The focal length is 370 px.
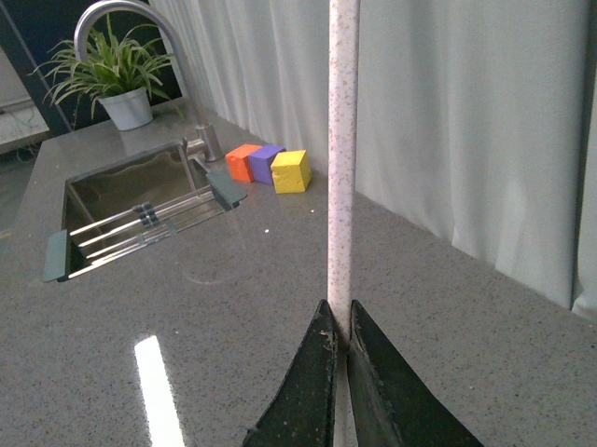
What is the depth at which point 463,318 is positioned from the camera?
397 mm

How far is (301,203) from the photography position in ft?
2.26

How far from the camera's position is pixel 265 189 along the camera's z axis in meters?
0.77

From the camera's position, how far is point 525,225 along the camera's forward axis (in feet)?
1.30

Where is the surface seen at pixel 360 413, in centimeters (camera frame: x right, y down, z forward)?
(1.3, 4.0, 8.0)

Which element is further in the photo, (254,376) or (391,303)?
(391,303)

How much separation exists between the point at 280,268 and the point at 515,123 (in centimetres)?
34.0

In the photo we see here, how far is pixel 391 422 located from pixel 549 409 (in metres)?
0.33

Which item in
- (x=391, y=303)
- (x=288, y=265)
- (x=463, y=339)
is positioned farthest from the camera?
(x=288, y=265)

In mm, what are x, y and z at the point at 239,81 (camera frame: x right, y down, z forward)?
(-163, -400, 1010)

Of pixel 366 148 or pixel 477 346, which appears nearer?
pixel 477 346

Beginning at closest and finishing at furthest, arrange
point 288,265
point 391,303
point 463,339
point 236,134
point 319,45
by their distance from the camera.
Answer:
point 463,339
point 391,303
point 288,265
point 319,45
point 236,134

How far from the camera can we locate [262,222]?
66.5 centimetres

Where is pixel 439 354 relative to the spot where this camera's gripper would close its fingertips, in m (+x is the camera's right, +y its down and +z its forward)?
(0.132, 0.103, 0.266)

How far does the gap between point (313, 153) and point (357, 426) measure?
719 millimetres

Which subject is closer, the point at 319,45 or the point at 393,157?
the point at 393,157

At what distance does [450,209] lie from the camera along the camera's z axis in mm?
491

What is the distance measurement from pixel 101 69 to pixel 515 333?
1.42 meters

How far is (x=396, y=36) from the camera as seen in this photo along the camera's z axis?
43.9 cm

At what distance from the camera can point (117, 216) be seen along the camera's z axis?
0.81 metres

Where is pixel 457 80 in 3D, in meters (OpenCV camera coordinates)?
(0.170, -0.158, 0.395)

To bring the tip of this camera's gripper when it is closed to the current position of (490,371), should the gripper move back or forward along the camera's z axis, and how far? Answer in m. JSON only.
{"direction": "forward", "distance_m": 0.240}

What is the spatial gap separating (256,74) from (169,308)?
0.60 meters

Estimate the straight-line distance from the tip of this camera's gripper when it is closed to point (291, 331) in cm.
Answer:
34.9

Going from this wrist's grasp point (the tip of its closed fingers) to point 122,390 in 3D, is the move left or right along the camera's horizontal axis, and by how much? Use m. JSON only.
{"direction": "left", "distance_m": 0.206}

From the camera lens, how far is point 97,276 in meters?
0.63

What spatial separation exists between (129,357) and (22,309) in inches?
10.78
